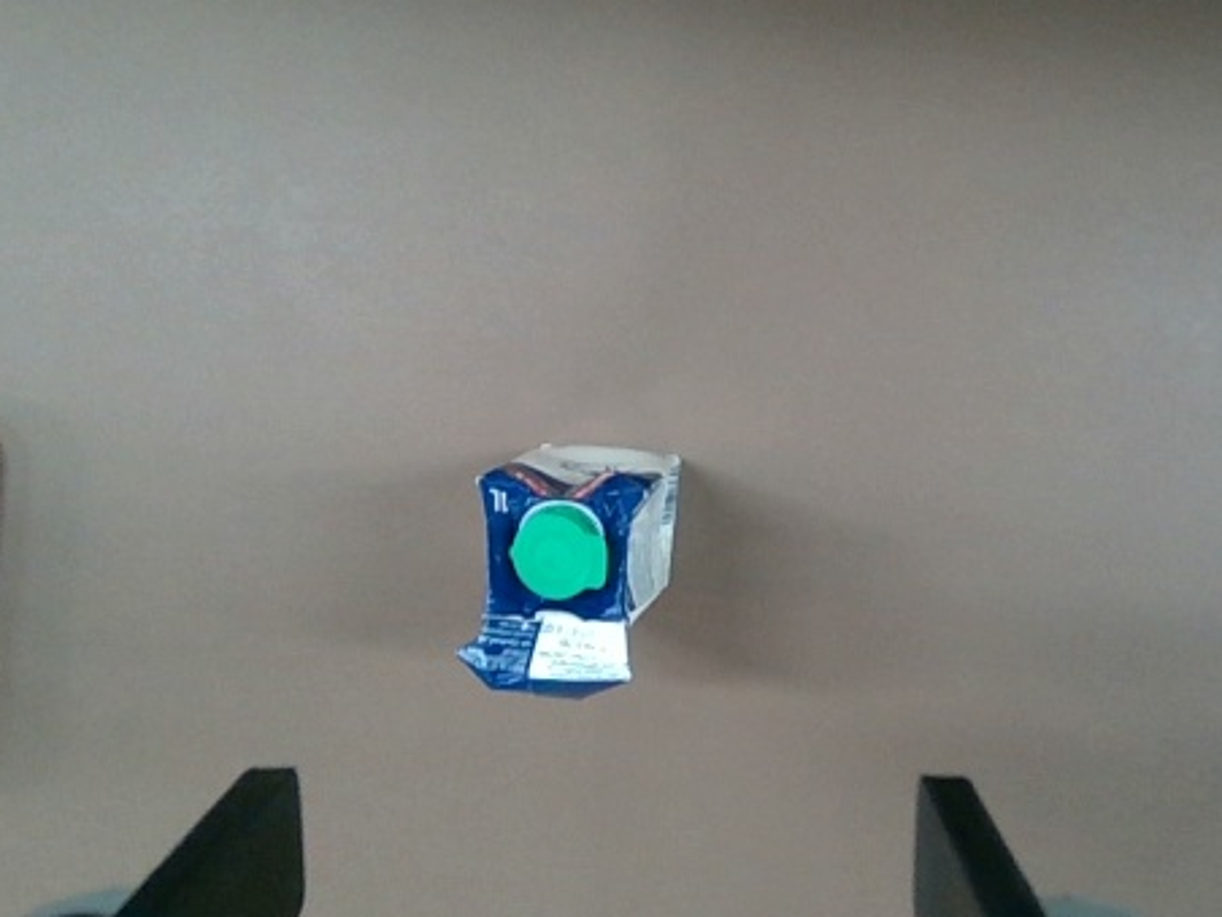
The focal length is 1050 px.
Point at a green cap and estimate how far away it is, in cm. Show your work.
Position in the image: (558, 550)
Edges: (559, 501), (559, 599)
Apparent size = 599 - 501 = 98 px
Actual size ~ 3.5 cm
Depth = focal length * actual size / apparent size = 1050 * 3.5 / 98 = 37.5 cm
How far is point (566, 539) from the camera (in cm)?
36.5
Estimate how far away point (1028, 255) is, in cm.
55.1
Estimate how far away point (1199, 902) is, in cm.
55.9
